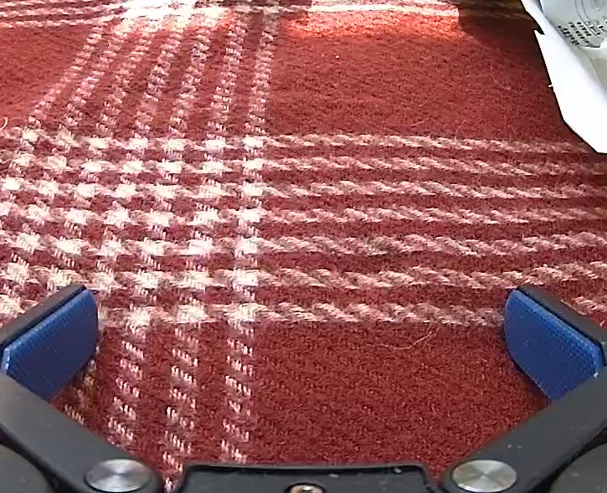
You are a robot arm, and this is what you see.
For this image, determine the depth of the surface at (x=537, y=174). (in m) Round it. Tell me briefly. Estimated at 0.19 m.
Compare the depth of the surface at (x=78, y=103) and the surface at (x=547, y=368). Which is farther? Tell me briefly. the surface at (x=78, y=103)
Looking at this photo, what's the depth of the surface at (x=350, y=234)? (in m) Round it. Answer in a sentence. The depth is 0.17 m.
i need the depth for the surface at (x=547, y=205)
(in m) Round it. Tell me briefly. About 0.18 m from the camera.
How far from the camera would you say the surface at (x=420, y=135) is? (in m) Round it. Tell me briefly. Close to 0.20 m.
Please tell me the depth of the surface at (x=565, y=25) as seen from the camera. (in m) Round it. Answer in a sentence. It's 0.22 m away.
What distance is there between the surface at (x=547, y=205) and the surface at (x=350, y=234)? (in m) Round it. Answer in a sentence. I'd say 0.06 m.
